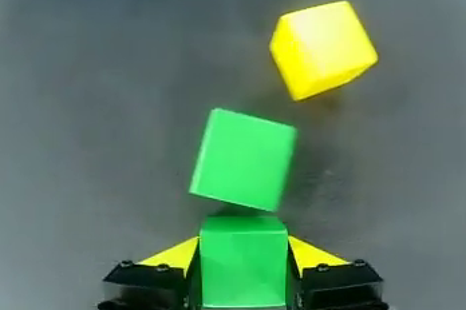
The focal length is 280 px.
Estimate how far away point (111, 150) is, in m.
0.11
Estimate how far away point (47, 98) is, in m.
0.11
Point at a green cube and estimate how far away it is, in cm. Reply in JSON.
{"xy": [247, 151], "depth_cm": 9.1}
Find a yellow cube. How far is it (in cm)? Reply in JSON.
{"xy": [320, 44], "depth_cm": 9.7}
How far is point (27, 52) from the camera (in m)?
0.12
